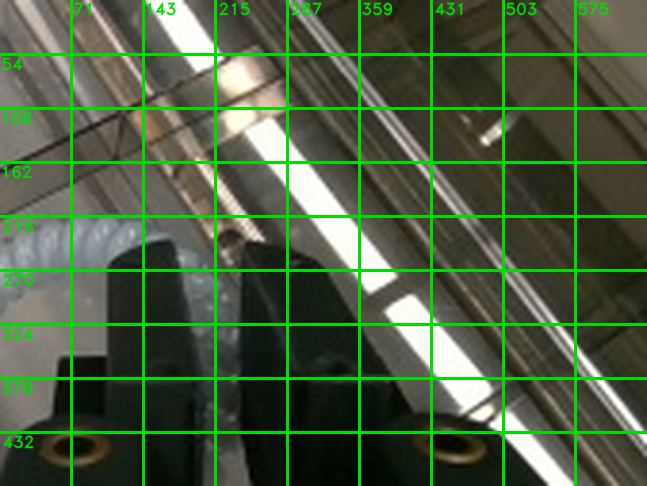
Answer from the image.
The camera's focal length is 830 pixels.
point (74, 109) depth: 0.207 m
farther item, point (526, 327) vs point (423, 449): point (526, 327)
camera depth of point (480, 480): 0.071 m
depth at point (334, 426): 0.079 m
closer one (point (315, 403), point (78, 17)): point (315, 403)
